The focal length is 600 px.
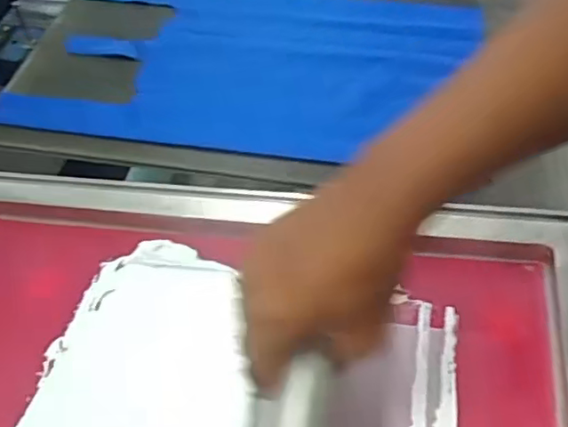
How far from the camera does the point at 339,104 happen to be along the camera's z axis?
0.731 meters

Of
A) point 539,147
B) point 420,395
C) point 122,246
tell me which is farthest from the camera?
point 122,246

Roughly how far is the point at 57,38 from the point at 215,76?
0.210 meters

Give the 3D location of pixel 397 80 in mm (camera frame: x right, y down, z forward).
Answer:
(143, -167, 745)

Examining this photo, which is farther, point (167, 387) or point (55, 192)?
point (55, 192)

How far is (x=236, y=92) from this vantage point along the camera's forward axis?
2.445ft

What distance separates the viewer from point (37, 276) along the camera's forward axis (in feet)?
1.849

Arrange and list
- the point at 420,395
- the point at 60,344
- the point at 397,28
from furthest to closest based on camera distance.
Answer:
1. the point at 397,28
2. the point at 60,344
3. the point at 420,395

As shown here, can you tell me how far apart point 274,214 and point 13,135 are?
0.351 meters

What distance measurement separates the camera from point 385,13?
853 mm

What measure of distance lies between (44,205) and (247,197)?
0.203m

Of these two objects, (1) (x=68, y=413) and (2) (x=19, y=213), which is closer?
(1) (x=68, y=413)

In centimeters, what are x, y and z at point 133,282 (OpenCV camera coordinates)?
(-13.5, 6.2, 53.8)

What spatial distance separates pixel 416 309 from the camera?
0.480 m

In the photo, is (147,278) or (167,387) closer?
(167,387)

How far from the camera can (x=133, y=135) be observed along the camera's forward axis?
694 millimetres

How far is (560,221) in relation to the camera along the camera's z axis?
19.52 inches

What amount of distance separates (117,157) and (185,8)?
28.0 centimetres

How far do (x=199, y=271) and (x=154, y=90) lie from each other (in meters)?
0.308

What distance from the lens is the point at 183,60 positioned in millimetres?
778

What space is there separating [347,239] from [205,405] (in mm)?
210

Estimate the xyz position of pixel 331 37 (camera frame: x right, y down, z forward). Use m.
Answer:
(0.064, -0.240, 0.812)

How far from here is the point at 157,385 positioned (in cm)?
48.0
